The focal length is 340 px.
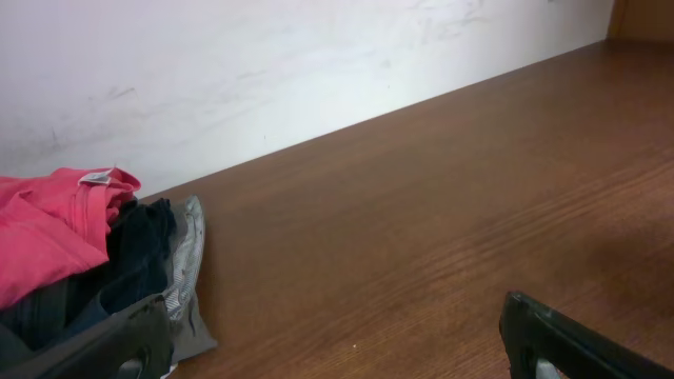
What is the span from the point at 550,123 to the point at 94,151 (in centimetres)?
71.1

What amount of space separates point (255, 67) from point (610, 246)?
0.527 meters

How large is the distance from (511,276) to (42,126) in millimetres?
630

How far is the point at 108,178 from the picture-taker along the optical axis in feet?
1.144

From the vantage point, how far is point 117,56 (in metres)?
0.484

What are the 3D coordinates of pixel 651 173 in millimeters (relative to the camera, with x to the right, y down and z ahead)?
(359, -19, 387)

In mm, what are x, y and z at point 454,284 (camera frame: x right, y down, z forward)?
(105, 86, 308)

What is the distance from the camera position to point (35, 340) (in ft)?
0.763

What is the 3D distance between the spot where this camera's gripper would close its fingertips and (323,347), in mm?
207

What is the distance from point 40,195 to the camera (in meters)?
0.297

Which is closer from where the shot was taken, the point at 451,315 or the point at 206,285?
the point at 451,315

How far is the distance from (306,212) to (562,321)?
0.389 metres

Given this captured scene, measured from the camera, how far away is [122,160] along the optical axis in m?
0.545

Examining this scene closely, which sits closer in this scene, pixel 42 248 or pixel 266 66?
pixel 42 248

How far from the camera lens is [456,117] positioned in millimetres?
617

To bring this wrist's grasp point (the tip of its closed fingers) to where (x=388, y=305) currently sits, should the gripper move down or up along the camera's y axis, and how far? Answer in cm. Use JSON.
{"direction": "down", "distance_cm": 6.9}

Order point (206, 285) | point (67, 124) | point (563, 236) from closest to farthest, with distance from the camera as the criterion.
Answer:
point (563, 236)
point (206, 285)
point (67, 124)

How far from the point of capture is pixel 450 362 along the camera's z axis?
0.818 feet

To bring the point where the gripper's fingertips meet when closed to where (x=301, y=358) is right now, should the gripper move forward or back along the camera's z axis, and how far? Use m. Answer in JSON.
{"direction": "forward", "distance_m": 0.179}

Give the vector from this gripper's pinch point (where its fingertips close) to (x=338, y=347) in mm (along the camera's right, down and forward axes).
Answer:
(1, 94, 181)

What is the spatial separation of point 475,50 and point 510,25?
9.6 cm

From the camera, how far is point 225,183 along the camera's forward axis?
0.567m

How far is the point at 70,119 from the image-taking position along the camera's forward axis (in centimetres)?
49.5

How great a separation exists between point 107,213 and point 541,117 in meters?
0.619

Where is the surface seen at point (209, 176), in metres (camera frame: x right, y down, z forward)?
(-0.228, -0.024, 0.604)

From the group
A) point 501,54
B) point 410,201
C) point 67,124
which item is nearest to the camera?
point 410,201

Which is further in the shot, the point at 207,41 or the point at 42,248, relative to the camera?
the point at 207,41
